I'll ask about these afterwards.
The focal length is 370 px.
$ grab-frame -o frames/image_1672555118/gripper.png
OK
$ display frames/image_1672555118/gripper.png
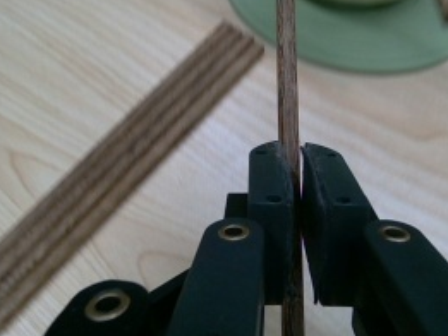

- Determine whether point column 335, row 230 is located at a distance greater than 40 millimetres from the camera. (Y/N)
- Y
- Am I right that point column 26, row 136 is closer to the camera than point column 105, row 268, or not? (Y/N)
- N
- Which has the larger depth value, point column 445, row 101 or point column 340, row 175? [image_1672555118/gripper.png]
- point column 445, row 101
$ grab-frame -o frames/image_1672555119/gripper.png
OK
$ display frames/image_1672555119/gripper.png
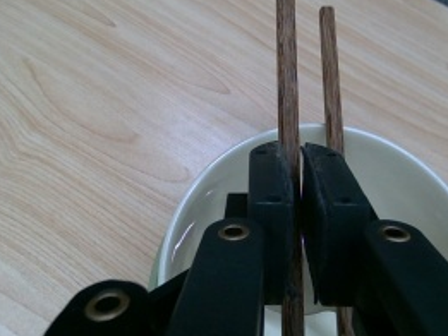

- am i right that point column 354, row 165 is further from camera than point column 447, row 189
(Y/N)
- Y
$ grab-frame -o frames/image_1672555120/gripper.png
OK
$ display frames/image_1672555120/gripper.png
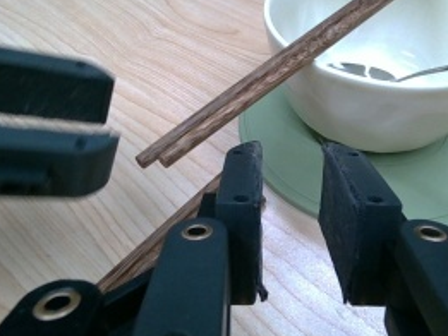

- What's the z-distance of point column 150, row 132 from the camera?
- roughly 229 millimetres
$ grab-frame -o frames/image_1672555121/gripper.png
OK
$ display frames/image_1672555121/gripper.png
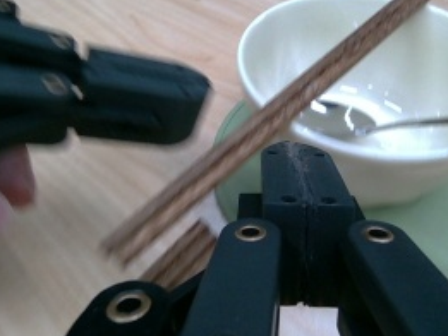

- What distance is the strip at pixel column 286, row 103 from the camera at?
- roughly 131 millimetres
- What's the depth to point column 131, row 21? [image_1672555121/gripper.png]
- roughly 321 millimetres
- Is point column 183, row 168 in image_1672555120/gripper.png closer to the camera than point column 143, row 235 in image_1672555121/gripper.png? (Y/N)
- N
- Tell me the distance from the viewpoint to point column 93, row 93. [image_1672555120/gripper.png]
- roughly 134 millimetres
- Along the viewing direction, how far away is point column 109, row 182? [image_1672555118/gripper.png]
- roughly 157 millimetres
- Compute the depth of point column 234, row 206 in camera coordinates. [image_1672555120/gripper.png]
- roughly 72 millimetres
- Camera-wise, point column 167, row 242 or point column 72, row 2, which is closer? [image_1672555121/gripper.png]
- point column 167, row 242
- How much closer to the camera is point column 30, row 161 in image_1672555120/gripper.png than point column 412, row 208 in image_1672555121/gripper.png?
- 75 millimetres
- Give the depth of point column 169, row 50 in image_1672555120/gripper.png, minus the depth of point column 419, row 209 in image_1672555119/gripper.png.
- 132 millimetres
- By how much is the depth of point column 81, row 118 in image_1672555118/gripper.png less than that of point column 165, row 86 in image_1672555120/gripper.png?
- 78 millimetres
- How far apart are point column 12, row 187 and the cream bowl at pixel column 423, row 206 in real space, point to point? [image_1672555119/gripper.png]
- roughly 213 millimetres
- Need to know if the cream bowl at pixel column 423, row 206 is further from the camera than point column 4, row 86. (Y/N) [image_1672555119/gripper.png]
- N
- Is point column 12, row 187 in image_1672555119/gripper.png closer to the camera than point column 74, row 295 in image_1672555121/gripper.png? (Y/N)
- N
